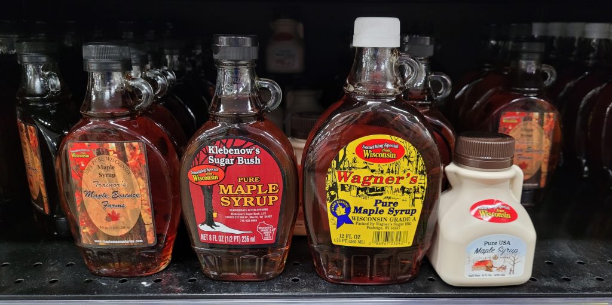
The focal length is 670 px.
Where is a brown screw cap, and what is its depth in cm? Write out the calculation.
Location: (484, 150)
Edge pixels: (455, 149), (513, 151)
Size in the image = √((513 - 455)² + (151 - 149)²) = 58 px
Real size ≈ 4.1 cm
Distance from the camera = focal length · real size / size in the image = 670 · 4.1 / 58 = 47.4 cm
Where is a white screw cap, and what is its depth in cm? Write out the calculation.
Location: (376, 32)
Edge pixels: (354, 32), (399, 31)
Size in the image = √((399 - 354)² + (32 - 31)²) = 45 px
Real size ≈ 3.1 cm
Distance from the camera = focal length · real size / size in the image = 670 · 3.1 / 45 = 46.2 cm
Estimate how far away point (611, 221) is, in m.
0.588
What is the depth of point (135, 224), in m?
0.495
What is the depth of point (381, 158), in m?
0.469
